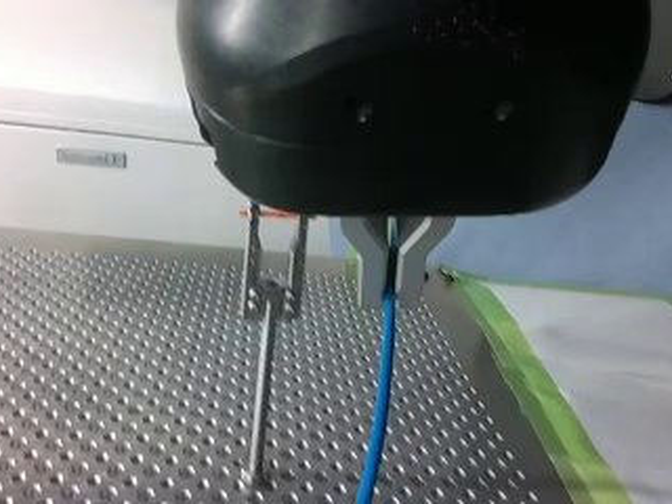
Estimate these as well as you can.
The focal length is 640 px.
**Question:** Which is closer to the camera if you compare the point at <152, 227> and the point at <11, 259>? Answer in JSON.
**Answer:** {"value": "point at <11, 259>"}

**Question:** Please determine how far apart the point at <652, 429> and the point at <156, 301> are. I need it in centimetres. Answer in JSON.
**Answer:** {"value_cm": 43.3}

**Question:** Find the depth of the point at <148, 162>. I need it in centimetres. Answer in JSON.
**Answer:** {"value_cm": 115.8}

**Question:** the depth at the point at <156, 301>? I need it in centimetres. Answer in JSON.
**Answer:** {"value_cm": 58.5}

